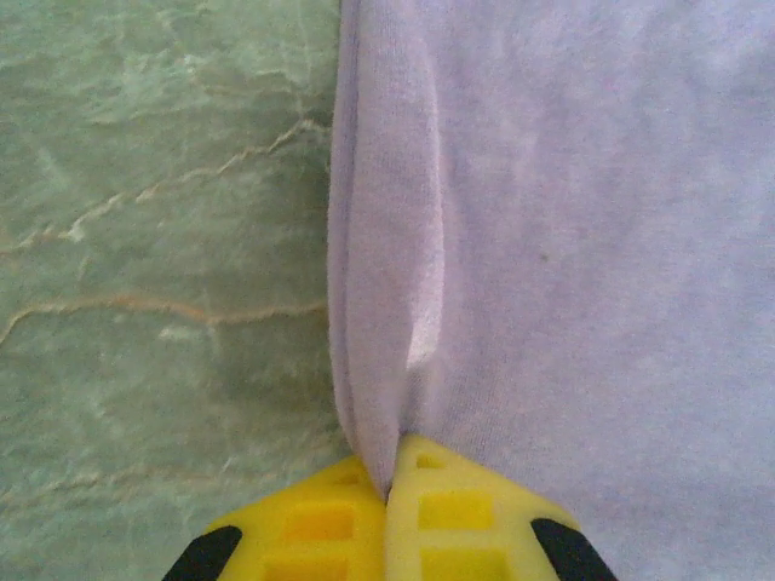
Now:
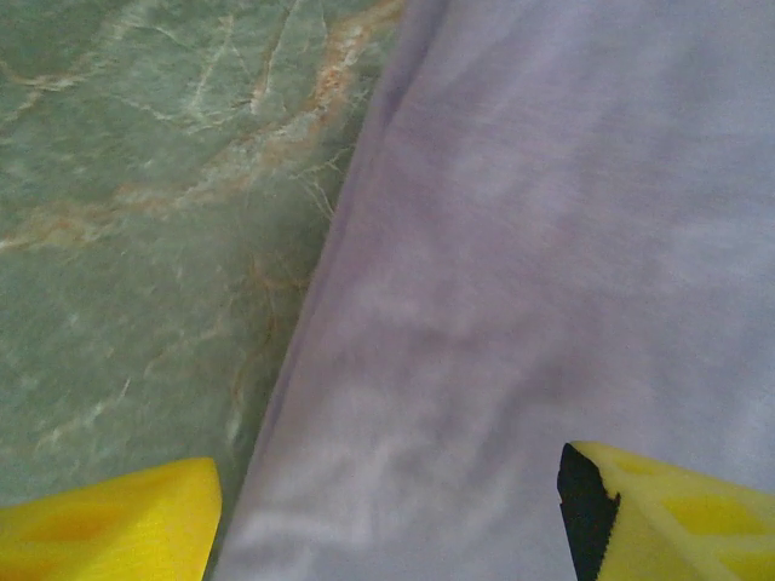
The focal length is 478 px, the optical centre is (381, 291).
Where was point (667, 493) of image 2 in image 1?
on the gripper
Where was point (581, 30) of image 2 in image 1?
out of view
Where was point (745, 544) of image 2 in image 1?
on the gripper
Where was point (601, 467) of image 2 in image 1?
on the gripper
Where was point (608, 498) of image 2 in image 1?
on the gripper
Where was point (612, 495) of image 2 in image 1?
on the gripper
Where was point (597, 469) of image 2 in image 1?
on the gripper
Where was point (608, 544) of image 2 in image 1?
on the gripper
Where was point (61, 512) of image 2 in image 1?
on the gripper
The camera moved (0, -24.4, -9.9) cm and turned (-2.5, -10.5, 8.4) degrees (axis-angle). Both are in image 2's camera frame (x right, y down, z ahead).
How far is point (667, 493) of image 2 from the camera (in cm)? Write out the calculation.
Same point in image 1: it moves with the camera, so can't triangulate
Depth by eye ≈ 7.0 cm
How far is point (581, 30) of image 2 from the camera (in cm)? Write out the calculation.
Same point in image 1: out of view, so can't triangulate
Depth by eye ≈ 10.0 cm
